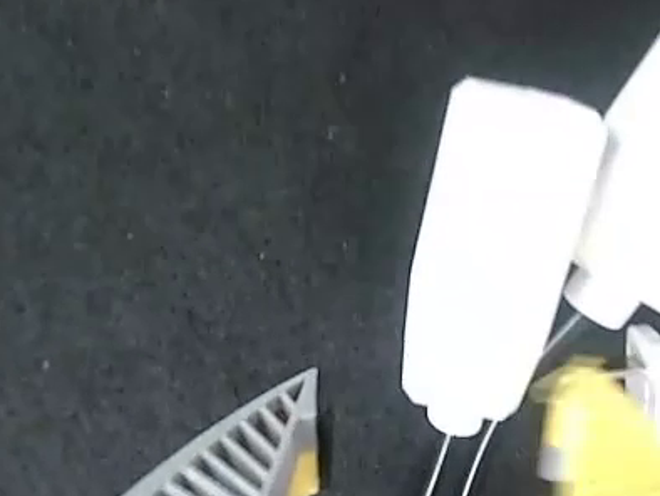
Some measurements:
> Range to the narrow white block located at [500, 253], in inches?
4 in
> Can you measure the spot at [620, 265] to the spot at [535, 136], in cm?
3 cm
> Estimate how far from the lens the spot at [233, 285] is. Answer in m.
0.14 m
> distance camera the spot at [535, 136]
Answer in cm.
10 cm
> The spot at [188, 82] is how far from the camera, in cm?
13 cm
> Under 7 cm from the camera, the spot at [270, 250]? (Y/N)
N
